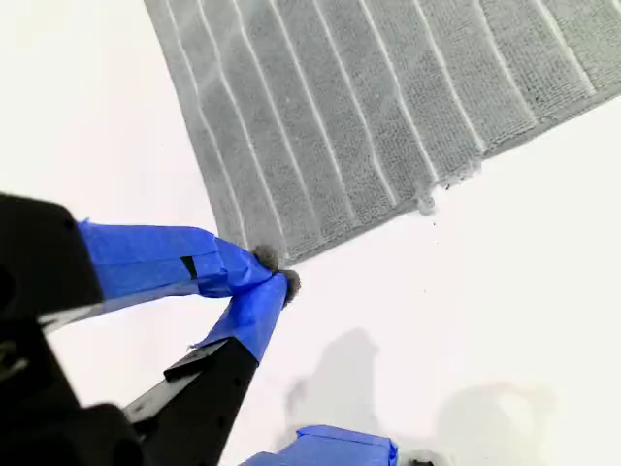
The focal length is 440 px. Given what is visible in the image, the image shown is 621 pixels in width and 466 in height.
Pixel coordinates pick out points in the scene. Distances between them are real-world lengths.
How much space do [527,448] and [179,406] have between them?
0.603 ft

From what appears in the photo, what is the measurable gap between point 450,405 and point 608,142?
5.53 inches

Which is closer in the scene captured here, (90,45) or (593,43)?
(593,43)

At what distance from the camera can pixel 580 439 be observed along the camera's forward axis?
191mm

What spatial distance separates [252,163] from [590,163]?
18.0 cm

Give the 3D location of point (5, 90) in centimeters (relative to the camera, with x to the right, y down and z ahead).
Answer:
(-29.8, -13.7, 42.3)

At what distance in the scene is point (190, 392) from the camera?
84mm

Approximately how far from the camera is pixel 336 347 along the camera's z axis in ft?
0.817

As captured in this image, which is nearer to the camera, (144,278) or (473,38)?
(144,278)

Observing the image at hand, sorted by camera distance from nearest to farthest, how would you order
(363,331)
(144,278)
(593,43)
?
1. (144,278)
2. (593,43)
3. (363,331)

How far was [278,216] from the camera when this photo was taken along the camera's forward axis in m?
0.266

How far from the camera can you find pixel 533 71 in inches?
7.83

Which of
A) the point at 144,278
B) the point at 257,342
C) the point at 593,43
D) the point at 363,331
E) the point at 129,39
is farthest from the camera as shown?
the point at 129,39

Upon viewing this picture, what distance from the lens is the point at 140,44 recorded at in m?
0.330

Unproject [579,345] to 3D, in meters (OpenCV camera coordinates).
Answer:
(0.116, 0.049, 0.193)

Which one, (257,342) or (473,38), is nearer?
(257,342)

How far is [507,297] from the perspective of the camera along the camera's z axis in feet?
0.680

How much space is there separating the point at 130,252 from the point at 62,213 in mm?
15

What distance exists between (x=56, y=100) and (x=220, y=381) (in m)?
0.382

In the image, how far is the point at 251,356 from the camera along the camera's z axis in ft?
0.345

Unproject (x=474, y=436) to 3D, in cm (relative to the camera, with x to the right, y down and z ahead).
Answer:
(7.7, 9.8, 21.2)

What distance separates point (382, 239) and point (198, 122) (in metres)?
0.153

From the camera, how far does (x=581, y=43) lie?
0.190 meters
